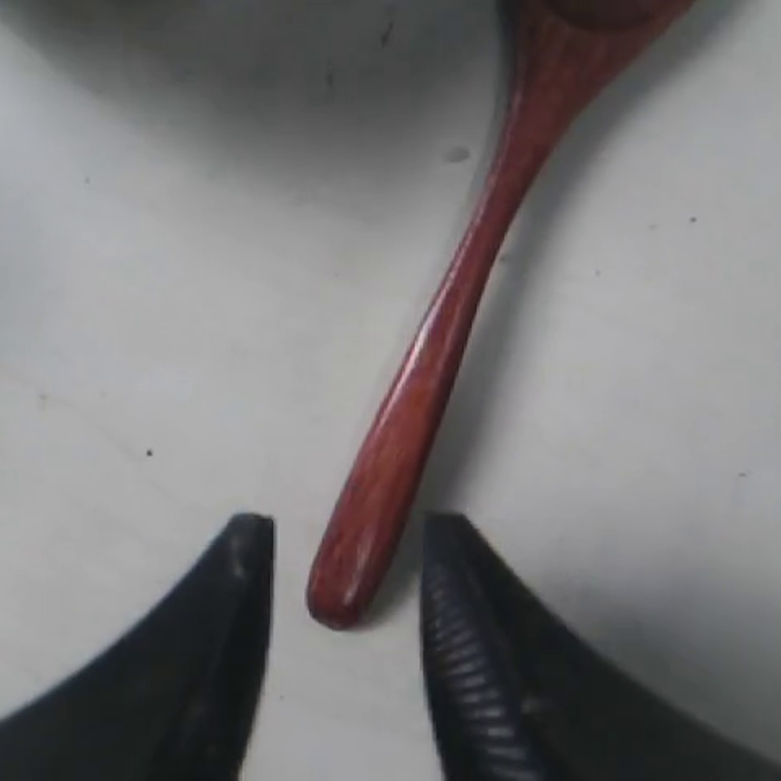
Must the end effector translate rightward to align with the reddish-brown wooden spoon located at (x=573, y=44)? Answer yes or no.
Yes.
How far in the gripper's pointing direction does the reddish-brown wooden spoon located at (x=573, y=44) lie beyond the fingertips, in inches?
Approximately 2.5 inches.
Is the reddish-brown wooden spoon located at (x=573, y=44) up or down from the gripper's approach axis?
Up.
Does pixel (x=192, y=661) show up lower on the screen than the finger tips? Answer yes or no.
Yes.
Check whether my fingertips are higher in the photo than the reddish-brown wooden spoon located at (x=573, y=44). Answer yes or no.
No.
